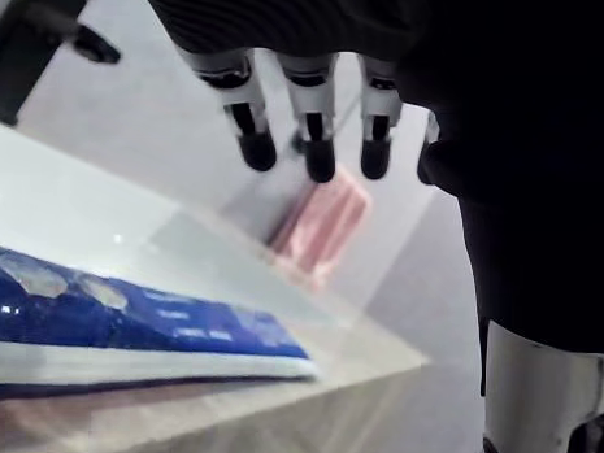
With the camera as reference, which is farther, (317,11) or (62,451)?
(62,451)

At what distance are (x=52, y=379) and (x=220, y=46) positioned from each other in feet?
0.27

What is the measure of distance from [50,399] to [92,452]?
1.7 centimetres

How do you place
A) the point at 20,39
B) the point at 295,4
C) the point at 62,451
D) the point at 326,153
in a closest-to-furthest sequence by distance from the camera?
the point at 295,4, the point at 62,451, the point at 326,153, the point at 20,39

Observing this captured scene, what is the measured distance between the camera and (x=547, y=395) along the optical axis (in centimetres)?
6.1

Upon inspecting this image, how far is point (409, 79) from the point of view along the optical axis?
0.06 m

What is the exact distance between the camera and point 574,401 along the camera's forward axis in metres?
0.06

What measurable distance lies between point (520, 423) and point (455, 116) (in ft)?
0.18

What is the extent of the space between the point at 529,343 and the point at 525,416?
0.02 m

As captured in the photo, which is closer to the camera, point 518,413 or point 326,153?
point 518,413

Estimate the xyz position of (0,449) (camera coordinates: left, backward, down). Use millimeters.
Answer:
(62, -87, 47)

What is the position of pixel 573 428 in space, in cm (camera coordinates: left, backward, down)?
(-4.7, -6.2, 3.5)

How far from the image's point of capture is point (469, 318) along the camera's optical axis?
1.54 meters

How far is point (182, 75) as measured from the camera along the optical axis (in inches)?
25.14

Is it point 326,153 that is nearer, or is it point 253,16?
point 253,16

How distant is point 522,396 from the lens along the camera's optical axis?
6.4 centimetres

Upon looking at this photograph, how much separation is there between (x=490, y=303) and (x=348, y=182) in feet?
3.27

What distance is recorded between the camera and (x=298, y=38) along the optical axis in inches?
2.72

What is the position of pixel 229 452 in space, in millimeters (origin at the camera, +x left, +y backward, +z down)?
(28, -154, 89)

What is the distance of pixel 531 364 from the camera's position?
0.06m

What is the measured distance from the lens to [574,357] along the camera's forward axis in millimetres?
56

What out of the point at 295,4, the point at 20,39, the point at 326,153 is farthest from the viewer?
the point at 20,39
